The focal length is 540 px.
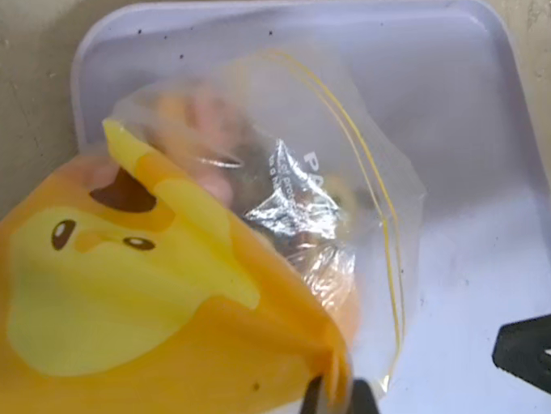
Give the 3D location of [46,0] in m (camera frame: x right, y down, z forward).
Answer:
(-0.093, -0.080, 0.225)

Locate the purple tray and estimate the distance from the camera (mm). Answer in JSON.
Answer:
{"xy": [488, 148], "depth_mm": 329}

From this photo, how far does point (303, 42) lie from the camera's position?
0.895ft

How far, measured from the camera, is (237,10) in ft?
0.83

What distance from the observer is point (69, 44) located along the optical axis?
22.8 centimetres

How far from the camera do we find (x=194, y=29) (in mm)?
249

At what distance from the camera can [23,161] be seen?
0.720 feet

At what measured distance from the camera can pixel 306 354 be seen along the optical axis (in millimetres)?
108

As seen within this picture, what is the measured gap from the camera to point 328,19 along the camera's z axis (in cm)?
28.1

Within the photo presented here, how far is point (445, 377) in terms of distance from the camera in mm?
301

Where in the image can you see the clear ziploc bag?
(110, 298)

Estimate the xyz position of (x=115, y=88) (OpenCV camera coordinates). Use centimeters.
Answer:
(-6.6, -4.8, 23.1)
